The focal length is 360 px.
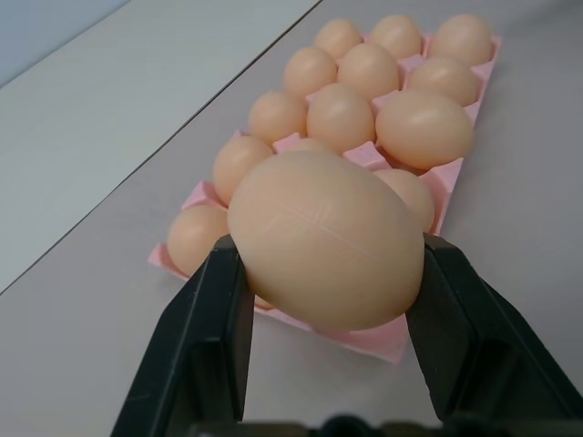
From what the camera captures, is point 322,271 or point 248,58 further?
point 248,58

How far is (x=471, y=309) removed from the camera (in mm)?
66

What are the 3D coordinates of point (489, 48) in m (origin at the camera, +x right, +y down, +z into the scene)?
(0.123, -0.107, 0.220)

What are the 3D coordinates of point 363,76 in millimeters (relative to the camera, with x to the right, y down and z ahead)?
(43, -86, 213)

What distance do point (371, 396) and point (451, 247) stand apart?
82 millimetres

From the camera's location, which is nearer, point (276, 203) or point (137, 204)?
point (276, 203)

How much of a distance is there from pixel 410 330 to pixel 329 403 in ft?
0.219

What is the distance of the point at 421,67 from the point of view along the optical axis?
0.198m

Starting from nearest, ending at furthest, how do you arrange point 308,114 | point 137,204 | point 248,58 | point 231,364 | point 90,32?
point 231,364 → point 308,114 → point 137,204 → point 248,58 → point 90,32

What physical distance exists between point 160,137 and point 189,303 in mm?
267

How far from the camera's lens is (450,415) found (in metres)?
0.070

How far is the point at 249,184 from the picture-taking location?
0.277 feet

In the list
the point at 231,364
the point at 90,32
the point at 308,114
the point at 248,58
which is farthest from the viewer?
the point at 90,32

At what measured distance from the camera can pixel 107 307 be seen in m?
0.204

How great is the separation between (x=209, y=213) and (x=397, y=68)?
148 mm

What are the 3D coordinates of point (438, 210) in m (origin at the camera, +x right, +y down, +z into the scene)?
(0.067, -0.005, 0.165)

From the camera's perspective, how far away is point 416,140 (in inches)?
6.66

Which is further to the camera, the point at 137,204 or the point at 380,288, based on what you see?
the point at 137,204

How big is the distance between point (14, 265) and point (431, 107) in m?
0.285

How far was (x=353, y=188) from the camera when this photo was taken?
7.7cm

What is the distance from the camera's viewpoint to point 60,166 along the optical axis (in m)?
0.319

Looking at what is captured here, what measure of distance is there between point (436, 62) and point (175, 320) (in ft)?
0.638

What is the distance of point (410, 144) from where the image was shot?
172mm
